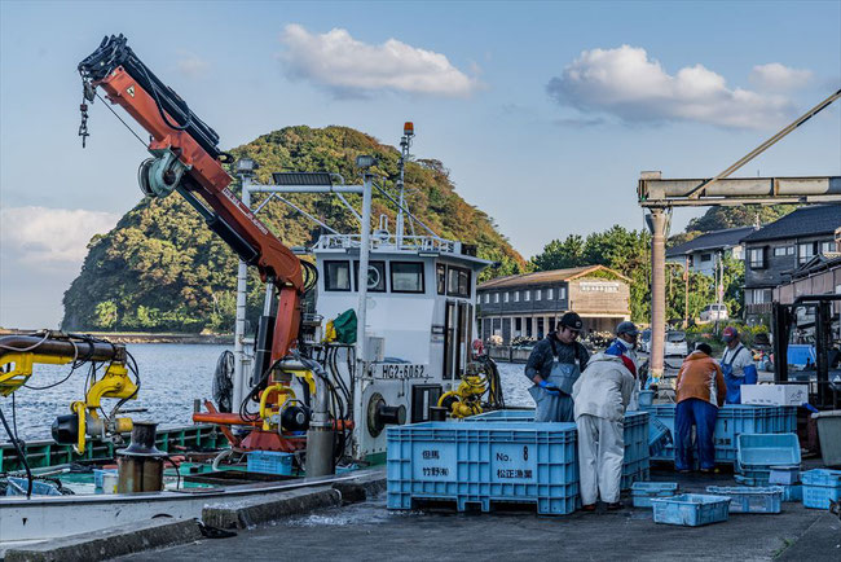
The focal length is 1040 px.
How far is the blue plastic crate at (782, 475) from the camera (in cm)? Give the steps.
Edges: (768, 476), (800, 474)
Actual span ≈ 29.8 cm
Apparent span = sqrt((800 - 768)^2 + (476 - 474)^2) = 32 px
Distance from the camera = focal length * actual span / apparent span = 1040 * 29.8 / 32 = 968.5 cm
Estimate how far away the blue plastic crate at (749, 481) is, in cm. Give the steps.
Edges: (734, 480), (768, 480)
Actual span ≈ 34.4 cm
Apparent span = 768 - 734 = 34 px
Distance from the camera = focal length * actual span / apparent span = 1040 * 34.4 / 34 = 1052.2 cm
